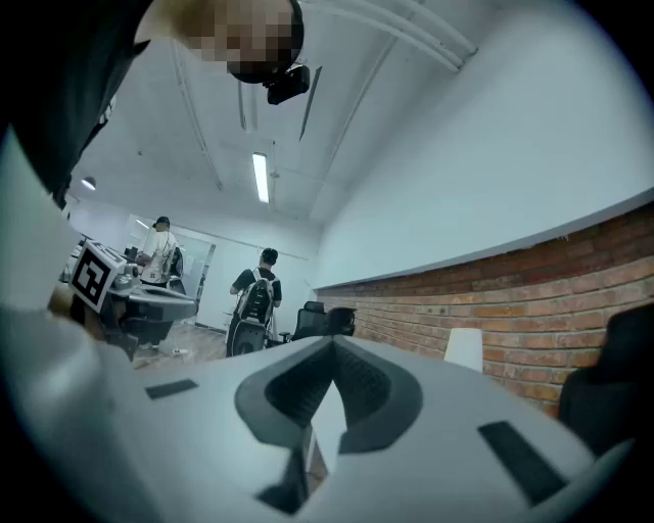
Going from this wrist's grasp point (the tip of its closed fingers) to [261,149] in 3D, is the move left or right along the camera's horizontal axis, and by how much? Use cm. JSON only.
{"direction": "left", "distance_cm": 135.8}

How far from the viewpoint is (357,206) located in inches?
80.03

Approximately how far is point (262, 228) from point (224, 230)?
41.36 inches

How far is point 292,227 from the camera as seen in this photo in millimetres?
4165

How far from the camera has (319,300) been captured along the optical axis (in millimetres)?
3470

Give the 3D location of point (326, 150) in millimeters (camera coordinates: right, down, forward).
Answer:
(-80, -1714, 2125)

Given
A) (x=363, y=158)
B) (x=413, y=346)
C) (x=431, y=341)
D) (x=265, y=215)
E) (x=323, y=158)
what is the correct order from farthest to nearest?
(x=265, y=215) → (x=323, y=158) → (x=363, y=158) → (x=413, y=346) → (x=431, y=341)

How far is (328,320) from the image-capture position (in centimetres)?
110.8

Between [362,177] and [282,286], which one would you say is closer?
[362,177]

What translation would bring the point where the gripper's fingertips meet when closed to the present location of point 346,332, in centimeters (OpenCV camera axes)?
(13.3, 54.5, 109.2)

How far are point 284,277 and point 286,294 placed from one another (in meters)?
0.444

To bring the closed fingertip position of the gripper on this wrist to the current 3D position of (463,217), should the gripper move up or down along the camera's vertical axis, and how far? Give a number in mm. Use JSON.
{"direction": "up", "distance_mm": 250}

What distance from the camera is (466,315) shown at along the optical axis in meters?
0.571

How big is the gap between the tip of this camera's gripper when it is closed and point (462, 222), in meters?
0.794

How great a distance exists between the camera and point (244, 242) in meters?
3.729

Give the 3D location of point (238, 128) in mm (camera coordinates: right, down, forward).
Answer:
(-1672, -2374, 2022)

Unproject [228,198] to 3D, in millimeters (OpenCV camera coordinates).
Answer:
(-2985, -1776, 3814)

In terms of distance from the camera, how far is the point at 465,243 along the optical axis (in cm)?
54.4

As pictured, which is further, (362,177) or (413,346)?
(362,177)

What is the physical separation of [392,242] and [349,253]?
32.27 inches

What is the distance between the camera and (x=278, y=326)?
11.476 feet

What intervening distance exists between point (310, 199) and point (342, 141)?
1.733 metres

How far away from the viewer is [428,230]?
773 millimetres

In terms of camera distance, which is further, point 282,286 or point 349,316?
point 282,286

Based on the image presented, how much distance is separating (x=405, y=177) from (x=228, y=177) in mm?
4283

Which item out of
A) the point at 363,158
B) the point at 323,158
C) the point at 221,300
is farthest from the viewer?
the point at 221,300

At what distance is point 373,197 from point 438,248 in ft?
3.625
